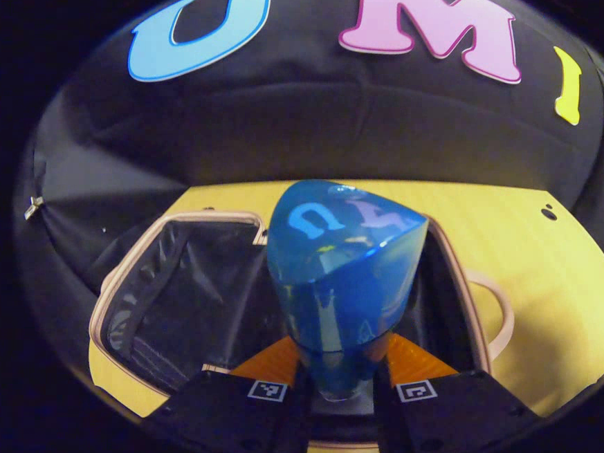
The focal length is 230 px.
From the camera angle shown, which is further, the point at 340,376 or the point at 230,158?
the point at 230,158

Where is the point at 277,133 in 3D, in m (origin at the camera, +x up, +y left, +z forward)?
(0.196, 0.053, 0.391)

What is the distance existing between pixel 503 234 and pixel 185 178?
0.751 metres

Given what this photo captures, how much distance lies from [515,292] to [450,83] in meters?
0.425

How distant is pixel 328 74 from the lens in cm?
28.4

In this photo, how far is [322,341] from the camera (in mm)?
71

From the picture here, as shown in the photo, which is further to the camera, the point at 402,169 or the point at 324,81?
the point at 402,169

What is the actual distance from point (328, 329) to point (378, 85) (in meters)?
0.393

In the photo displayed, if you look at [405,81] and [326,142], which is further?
[326,142]

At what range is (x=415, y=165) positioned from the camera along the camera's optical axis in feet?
1.317

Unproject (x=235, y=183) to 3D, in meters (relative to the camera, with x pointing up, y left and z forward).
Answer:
(0.117, 0.166, 0.526)

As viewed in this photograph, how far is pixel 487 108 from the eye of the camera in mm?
254

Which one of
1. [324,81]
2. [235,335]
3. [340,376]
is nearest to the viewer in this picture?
[340,376]

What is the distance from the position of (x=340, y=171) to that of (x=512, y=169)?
1.387 feet

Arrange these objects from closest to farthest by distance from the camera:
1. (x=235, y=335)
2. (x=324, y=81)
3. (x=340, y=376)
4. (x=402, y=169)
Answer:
(x=340, y=376) → (x=235, y=335) → (x=324, y=81) → (x=402, y=169)

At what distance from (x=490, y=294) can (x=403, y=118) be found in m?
0.371

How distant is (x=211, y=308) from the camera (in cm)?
24.0

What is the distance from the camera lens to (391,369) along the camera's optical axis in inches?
3.02

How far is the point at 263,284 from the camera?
0.248m

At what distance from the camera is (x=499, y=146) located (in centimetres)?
30.5

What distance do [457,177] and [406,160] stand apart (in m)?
0.139

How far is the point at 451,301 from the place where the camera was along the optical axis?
0.591 ft

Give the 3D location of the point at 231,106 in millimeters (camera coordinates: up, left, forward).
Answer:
(246, 144, 343)
